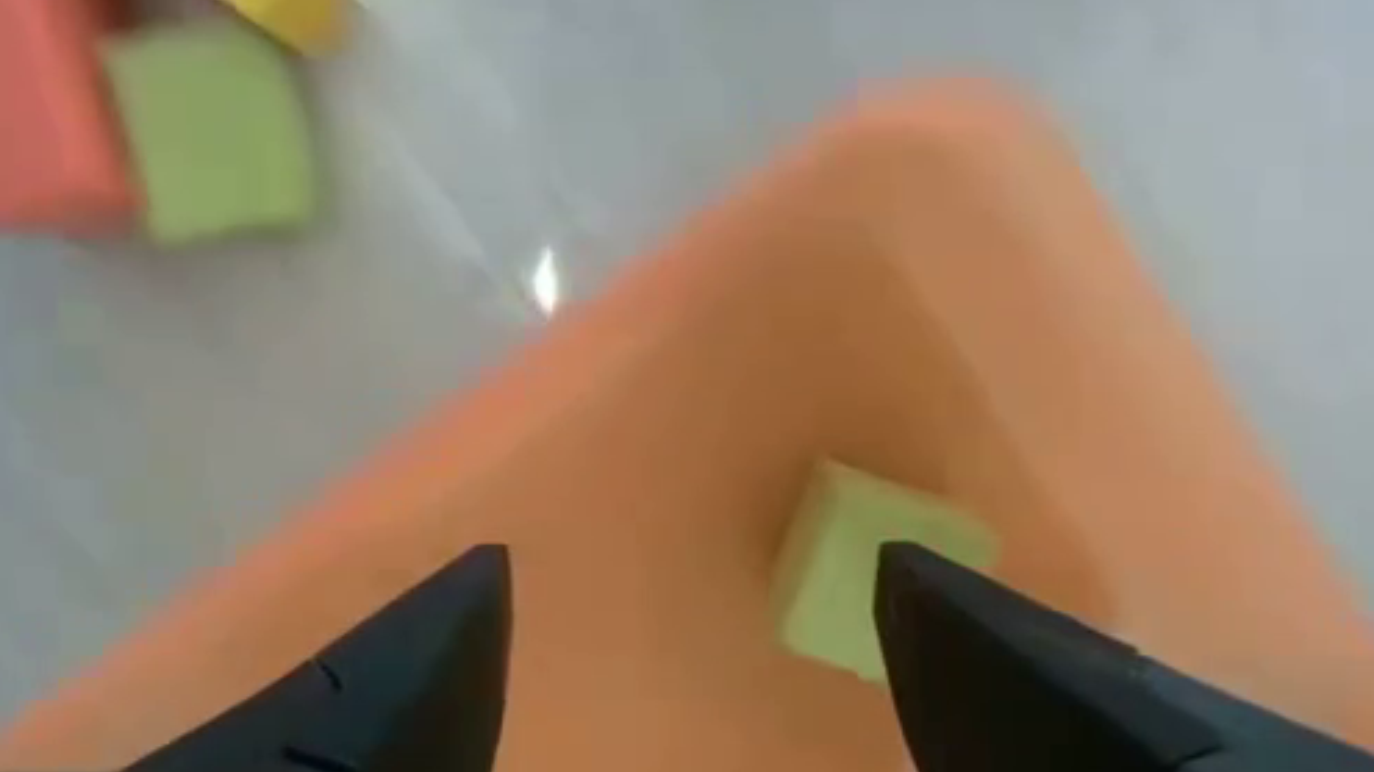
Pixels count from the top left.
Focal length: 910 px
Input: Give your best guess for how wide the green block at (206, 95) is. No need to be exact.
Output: Somewhere near 3 cm.
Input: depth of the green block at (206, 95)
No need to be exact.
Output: It's roughly 17 cm from the lens.
